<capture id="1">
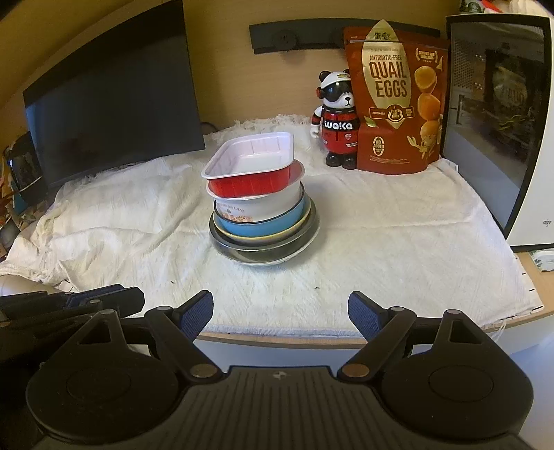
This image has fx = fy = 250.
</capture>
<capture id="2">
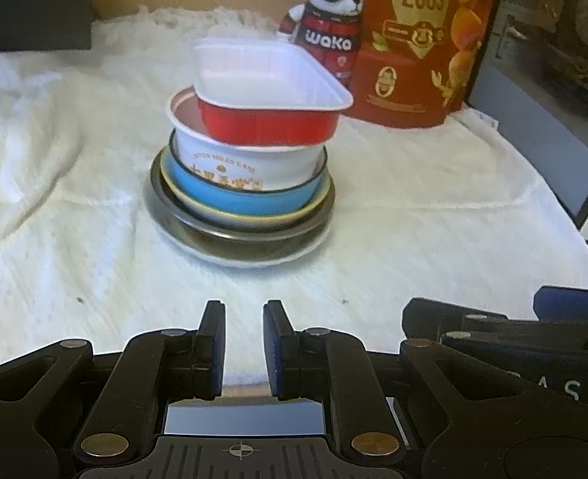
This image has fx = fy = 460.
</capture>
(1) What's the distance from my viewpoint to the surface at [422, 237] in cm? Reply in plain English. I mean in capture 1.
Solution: The surface at [422, 237] has a depth from the camera of 42.0cm.
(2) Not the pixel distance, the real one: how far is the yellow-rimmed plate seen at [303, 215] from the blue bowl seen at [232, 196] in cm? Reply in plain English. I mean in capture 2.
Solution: The estimated distance from the blue bowl seen at [232, 196] to the yellow-rimmed plate seen at [303, 215] is 6.5cm.
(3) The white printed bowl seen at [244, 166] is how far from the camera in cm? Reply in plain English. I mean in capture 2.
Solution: From the lens, the white printed bowl seen at [244, 166] is about 35.4cm away.
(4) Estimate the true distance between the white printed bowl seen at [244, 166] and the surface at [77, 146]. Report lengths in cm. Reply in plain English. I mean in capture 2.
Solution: Taking depth into account, the white printed bowl seen at [244, 166] and the surface at [77, 146] are 26.3cm apart.
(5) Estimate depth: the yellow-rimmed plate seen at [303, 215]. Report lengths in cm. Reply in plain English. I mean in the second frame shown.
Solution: The z-distance from the camera to the yellow-rimmed plate seen at [303, 215] is 39.7cm.
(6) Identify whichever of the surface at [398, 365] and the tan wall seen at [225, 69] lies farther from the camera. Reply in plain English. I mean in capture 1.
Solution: Of the surface at [398, 365] and the tan wall seen at [225, 69], the more distant from the viewpoint is the tan wall seen at [225, 69].
